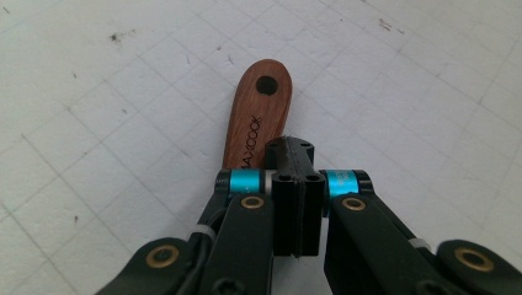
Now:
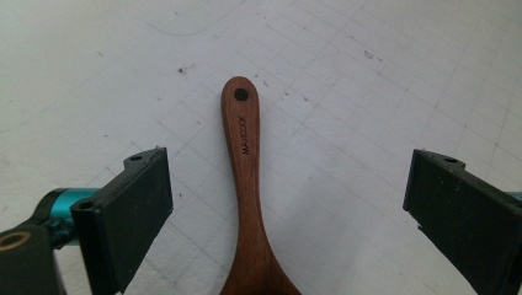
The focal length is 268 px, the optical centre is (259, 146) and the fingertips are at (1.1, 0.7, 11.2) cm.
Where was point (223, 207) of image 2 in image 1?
[136, 240]
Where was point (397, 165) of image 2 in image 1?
[412, 188]
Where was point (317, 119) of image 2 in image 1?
[298, 114]
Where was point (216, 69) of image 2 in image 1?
[163, 37]
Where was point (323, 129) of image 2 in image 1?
[306, 128]
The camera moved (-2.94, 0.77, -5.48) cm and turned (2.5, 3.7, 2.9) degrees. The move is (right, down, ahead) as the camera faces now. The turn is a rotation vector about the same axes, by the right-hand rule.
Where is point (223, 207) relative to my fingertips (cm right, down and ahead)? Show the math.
In image 1: (136, 240)
Lens distortion: small
Without the rotation = (136, 240) rotated by (-2.5, -3.7, -2.9) degrees = (118, 264)
Shift in x = 118 − 223 = -105 px
Pixels from centre = 118 − 259 = -141 px
Depth = (focal length × move right − pixels from centre × move ahead) ÷ shift = (268 × (-2.94) − (-141) × (-5.48)) ÷ (-105) = (-787.92 − 772.68) ÷ (-105) = -1560.6 ÷ (-105) = 14.9 cm
Right of the camera = (x − centre x) × depth ÷ focal length = (223 − 259) × 14.9 ÷ 268 = -2.0 cm
Down from the camera = (y − centre y) × depth ÷ focal length = (207 − 146) × 14.9 ÷ 268 = 3.4 cm
Offset = (right, down, depth) − fingertips = (-2.0, 3.4, 14.9) − (1.1, 0.7, 11.2) = (-3.1, 2.7, 3.7) cm
Would the fingertips close on that exact spot? no
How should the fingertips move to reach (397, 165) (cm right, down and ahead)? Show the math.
In image 1: (412, 188)
Lens distortion: small
Without the rotation = (412, 188) rotated by (-2.5, -3.7, -2.9) degrees = (393, 191)
Shift in y = 191 − 165 = 26 px
Pixels from centre = 191 − 146 = 45 px
Depth = (focal length × move down − pixels from centre × move ahead) ÷ shift = (268 × 0.77 − 45 × (-5.48)) ÷ 26 = (206.36 − (-246.6)) ÷ 26 = 452.96 ÷ 26 = 17.4 cm
Right of the camera = (x − centre x) × depth ÷ focal length = (397 − 259) × 17.4 ÷ 268 = 9.0 cm
Down from the camera = (y − centre y) × depth ÷ focal length = (165 − 146) × 17.4 ÷ 268 = 1.2 cm
Offset = (right, down, depth) − fingertips = (9.0, 1.2, 17.4) − (1.1, 0.7, 11.2) = (7.9, 0.5, 6.2) cm
Would the fingertips close on that exact spot? no
